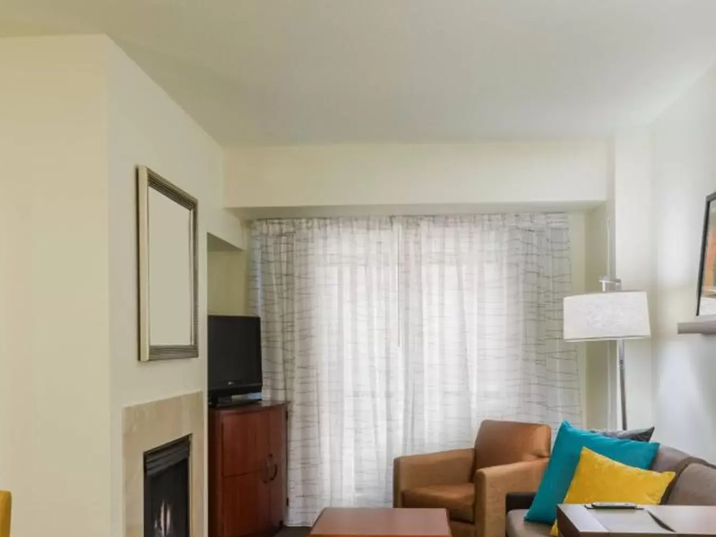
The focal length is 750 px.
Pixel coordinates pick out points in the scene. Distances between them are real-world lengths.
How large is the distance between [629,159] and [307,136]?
6.67ft

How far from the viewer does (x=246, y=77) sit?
3810mm

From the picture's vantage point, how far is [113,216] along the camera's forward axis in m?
3.29

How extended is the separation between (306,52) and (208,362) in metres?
2.06

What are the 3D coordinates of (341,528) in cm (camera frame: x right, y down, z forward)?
(-7, 110, 304)

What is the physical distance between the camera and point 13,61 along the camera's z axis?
3360mm

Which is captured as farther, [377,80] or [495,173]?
[495,173]

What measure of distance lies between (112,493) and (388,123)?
2.65m

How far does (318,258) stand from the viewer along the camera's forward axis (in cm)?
554

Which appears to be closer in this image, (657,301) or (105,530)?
(105,530)

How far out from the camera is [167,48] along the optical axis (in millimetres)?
3449

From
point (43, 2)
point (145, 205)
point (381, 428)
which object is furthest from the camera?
point (381, 428)

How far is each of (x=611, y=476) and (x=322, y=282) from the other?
2870 millimetres

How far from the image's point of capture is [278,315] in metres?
5.48

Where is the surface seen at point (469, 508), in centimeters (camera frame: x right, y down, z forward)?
(67, 144, 432)

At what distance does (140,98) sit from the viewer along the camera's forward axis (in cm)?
367

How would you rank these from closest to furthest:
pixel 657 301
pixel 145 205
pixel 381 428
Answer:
pixel 145 205
pixel 657 301
pixel 381 428

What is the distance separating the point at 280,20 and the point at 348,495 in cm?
344

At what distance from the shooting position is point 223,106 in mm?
4255

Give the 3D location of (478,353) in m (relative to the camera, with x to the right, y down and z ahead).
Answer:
(0.88, 0.63, 5.37)

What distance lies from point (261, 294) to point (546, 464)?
2.43 metres

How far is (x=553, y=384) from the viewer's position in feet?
17.2

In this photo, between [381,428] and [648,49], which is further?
[381,428]
